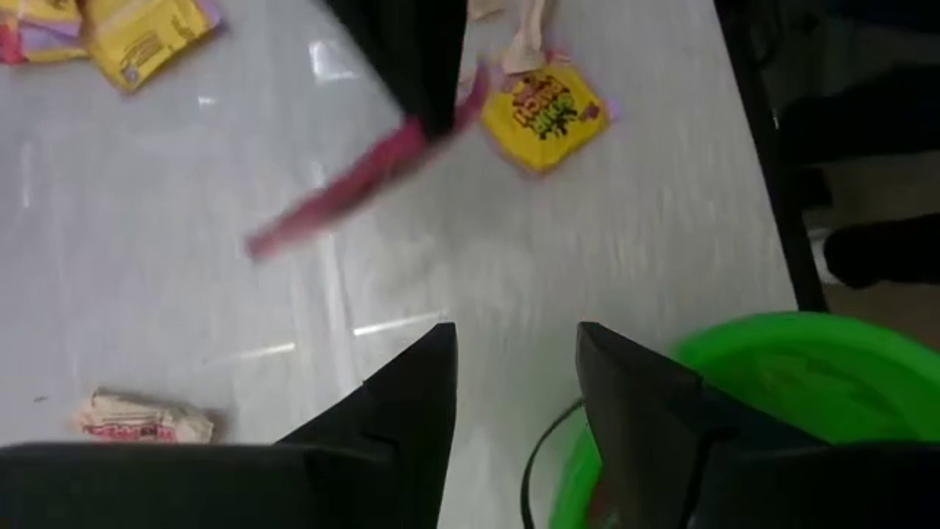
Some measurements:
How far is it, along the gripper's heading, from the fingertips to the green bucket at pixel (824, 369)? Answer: About 2.5 inches.
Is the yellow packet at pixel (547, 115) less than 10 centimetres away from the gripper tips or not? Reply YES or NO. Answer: NO
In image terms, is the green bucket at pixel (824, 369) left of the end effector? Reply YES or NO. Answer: NO
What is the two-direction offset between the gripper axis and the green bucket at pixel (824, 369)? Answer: Right by 5.0 inches / down by 1.7 inches.
